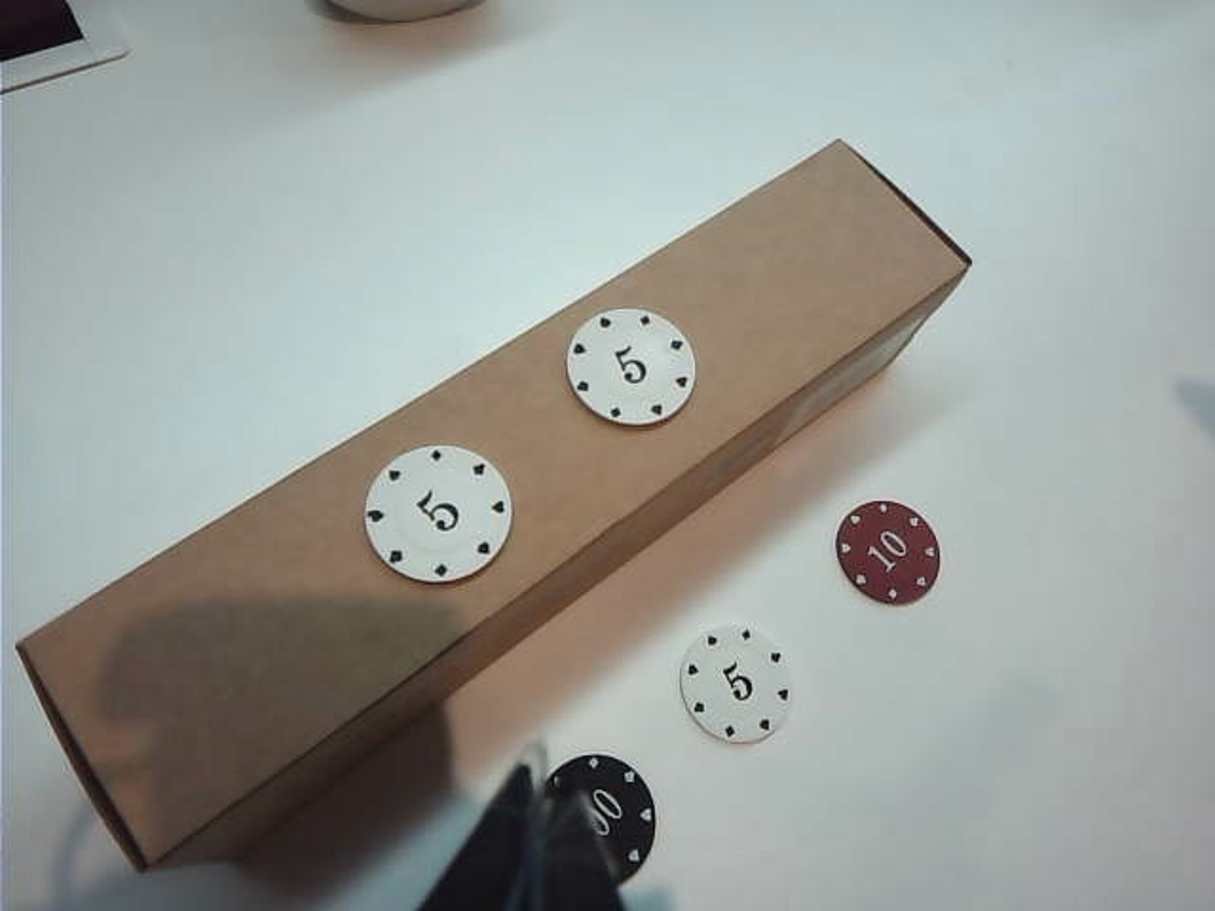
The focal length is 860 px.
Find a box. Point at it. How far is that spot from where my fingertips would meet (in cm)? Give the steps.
Where the fingertips would meet: at (539, 802), depth ≈ 9.5 cm
Box: at (238, 669), depth ≈ 21.3 cm
Ahead = object depth - fingertip depth = 21.3 - 9.5 = 11.8 cm
Right of the fingertips ≈ -8.6 cm
Down from the fingertips ≈ 1.4 cm
Straight-line distance = √(ahead² + right² + down²) = √(11.8² + (-8.6)² + 1.4²) = 14.7 cm
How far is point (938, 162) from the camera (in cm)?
38.9
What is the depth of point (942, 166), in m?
0.389
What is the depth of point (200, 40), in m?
0.361
